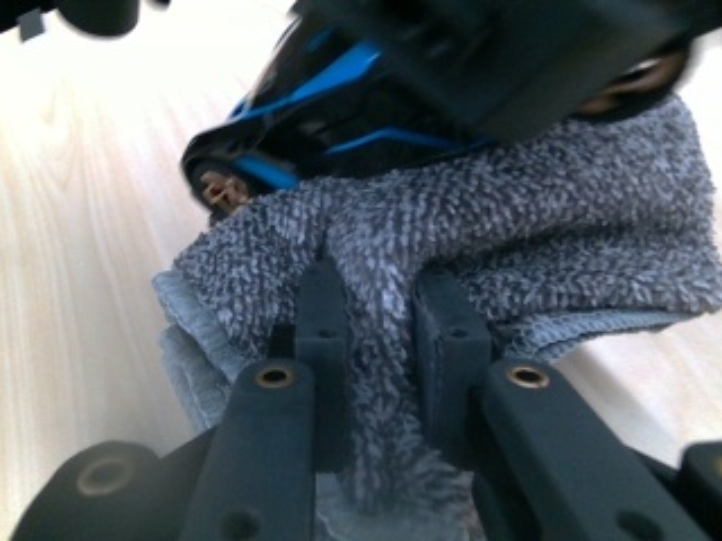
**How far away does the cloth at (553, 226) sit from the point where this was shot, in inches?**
3.6 inches.

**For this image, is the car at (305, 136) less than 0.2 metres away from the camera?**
Yep.

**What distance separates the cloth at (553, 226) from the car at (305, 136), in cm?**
5.4 centimetres.

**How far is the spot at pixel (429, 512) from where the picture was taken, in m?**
0.081 metres.

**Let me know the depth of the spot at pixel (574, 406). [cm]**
6.5 centimetres.

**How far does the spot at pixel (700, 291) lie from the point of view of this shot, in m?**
0.094 metres.

